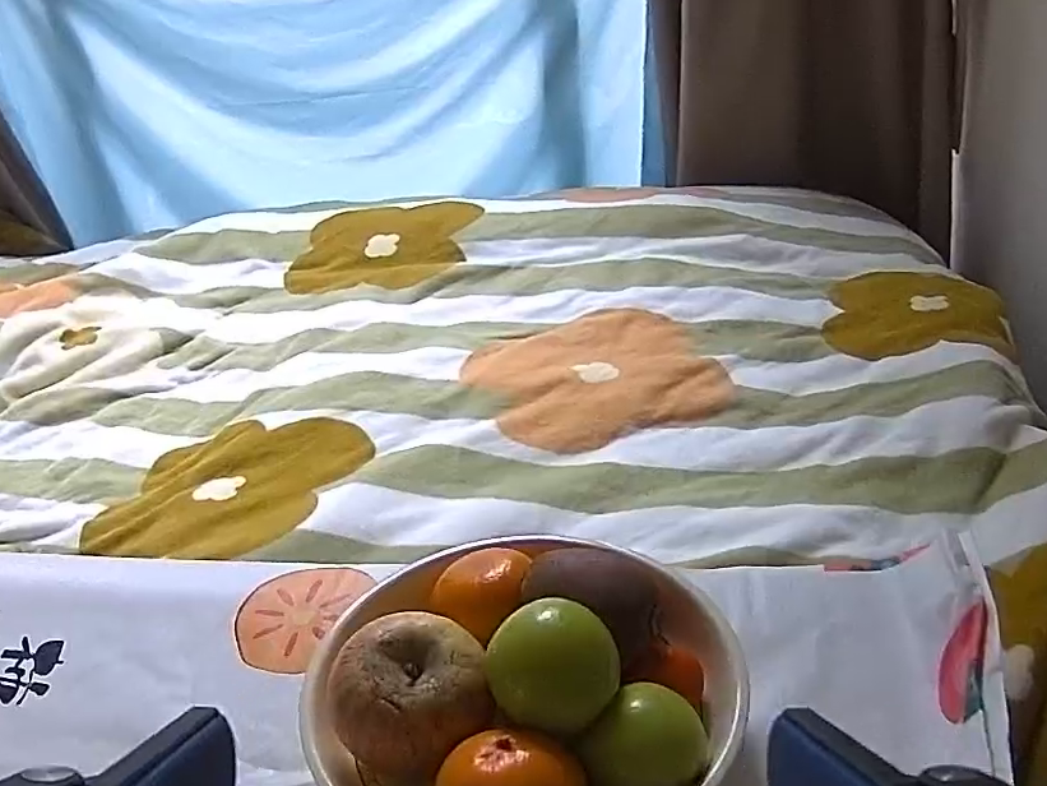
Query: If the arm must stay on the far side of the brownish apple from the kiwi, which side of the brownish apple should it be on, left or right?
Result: left
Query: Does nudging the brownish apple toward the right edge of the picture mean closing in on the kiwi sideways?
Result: yes
